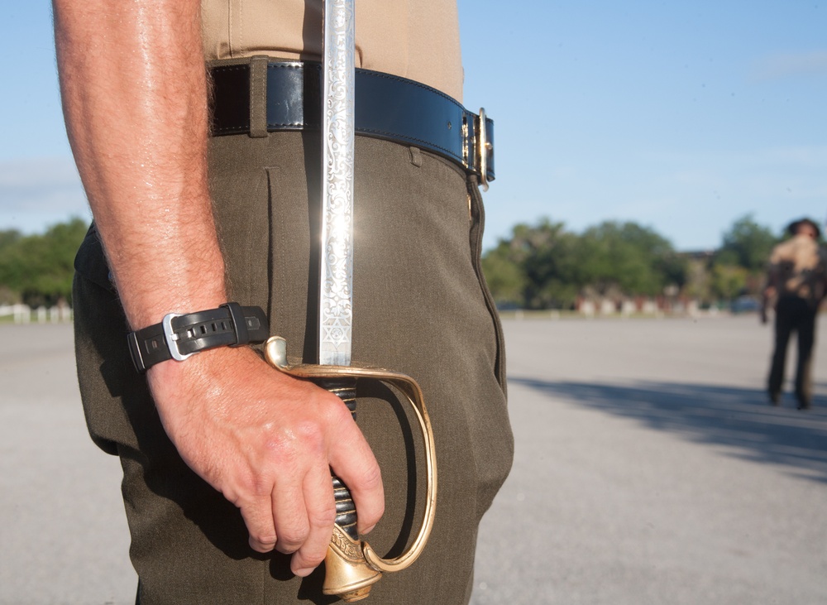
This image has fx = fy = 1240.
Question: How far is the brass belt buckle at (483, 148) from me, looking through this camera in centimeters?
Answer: Approx. 90.1 cm.

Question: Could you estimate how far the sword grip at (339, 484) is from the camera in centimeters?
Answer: Approx. 72.1 cm.

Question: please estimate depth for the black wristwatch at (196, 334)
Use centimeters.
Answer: Approx. 70.8 cm.

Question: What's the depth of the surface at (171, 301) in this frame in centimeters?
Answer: Approx. 71.8 cm.

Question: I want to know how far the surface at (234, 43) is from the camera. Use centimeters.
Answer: Approx. 77.8 cm.

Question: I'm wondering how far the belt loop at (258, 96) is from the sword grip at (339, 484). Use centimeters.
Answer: Approx. 24.4 cm.

